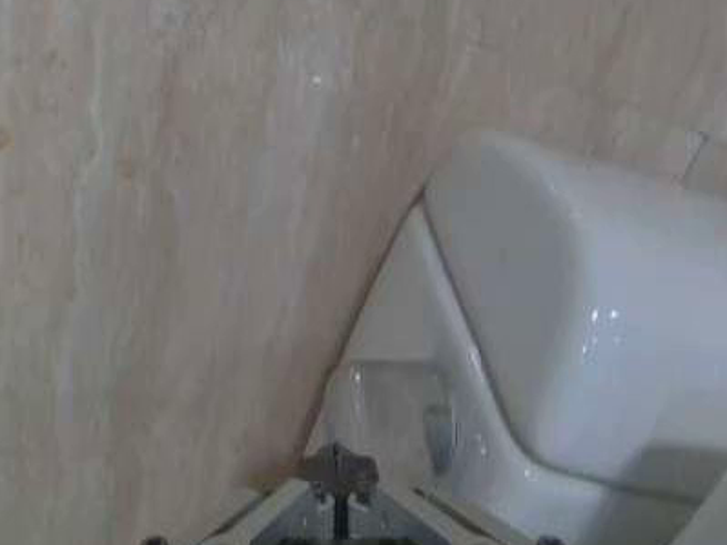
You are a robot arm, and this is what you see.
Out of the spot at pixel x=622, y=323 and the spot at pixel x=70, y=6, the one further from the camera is the spot at pixel x=70, y=6.
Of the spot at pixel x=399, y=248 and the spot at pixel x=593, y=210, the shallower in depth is the spot at pixel x=593, y=210.
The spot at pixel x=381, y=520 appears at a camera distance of 0.14m.
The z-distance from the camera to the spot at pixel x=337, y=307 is 0.42m.
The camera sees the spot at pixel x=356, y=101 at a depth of 0.35m.
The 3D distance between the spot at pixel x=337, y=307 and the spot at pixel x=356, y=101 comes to 0.11m.
